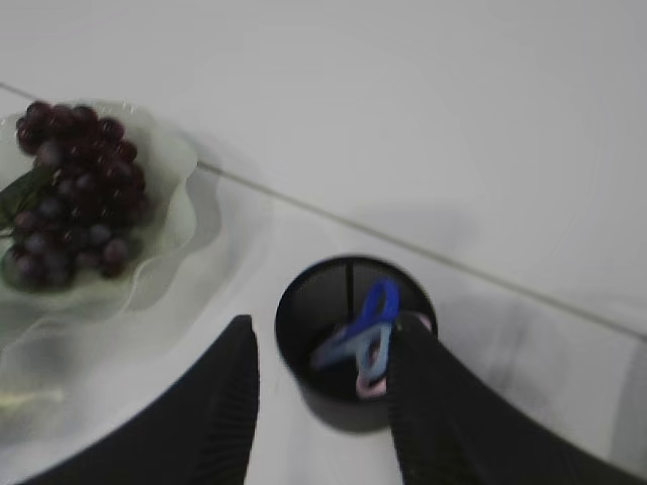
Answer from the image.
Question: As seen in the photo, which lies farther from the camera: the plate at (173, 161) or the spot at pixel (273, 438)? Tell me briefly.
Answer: Probably the plate at (173, 161).

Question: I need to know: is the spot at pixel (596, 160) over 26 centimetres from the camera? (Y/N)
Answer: Y

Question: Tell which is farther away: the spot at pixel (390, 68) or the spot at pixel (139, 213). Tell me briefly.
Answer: The spot at pixel (390, 68), I'd say.

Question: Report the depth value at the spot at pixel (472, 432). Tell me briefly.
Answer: 7.1 centimetres.

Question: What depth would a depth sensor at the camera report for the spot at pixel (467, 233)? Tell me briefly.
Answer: Looks like 39.9 centimetres.

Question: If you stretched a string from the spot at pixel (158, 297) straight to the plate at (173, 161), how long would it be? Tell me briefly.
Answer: Best guess: 11.0 centimetres.

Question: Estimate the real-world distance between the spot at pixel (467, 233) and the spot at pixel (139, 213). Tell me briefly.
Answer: About 26.2 centimetres apart.

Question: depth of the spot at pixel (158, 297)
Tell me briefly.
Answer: About 37.9 centimetres from the camera.

